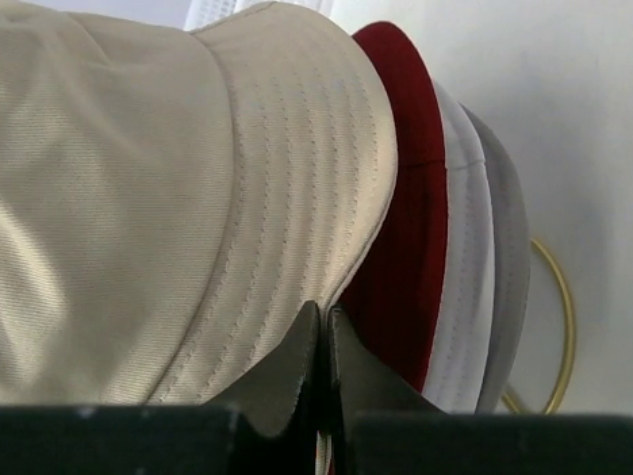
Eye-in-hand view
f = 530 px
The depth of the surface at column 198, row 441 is 3.3 centimeters.
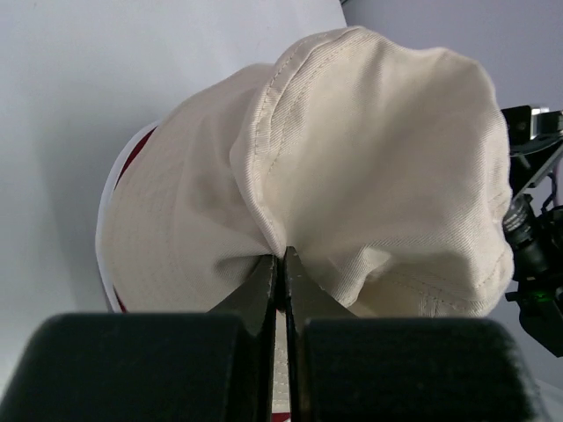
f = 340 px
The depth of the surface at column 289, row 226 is 15.2 centimeters.
